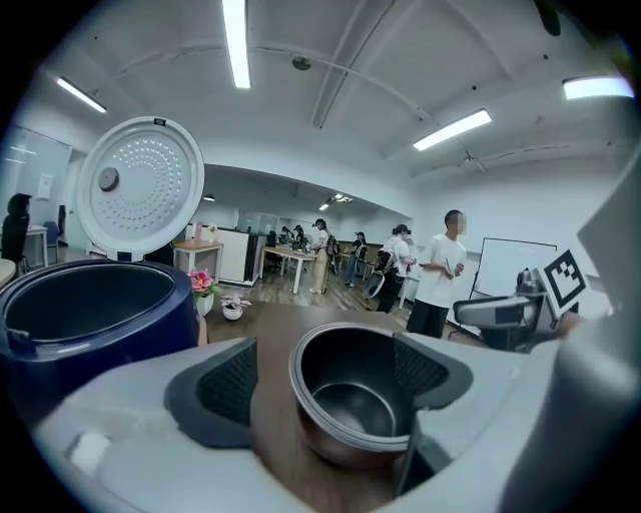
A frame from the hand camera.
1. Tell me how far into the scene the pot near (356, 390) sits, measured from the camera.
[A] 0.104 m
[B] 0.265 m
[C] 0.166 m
[B]
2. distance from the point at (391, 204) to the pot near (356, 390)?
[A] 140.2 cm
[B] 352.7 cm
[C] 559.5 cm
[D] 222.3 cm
[B]
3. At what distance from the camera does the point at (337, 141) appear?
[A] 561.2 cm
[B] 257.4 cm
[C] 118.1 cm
[B]
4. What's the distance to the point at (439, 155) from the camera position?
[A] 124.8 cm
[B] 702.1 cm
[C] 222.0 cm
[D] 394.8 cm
[C]
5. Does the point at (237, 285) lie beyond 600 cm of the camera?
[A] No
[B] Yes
[A]
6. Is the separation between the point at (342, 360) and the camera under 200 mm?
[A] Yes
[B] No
[B]
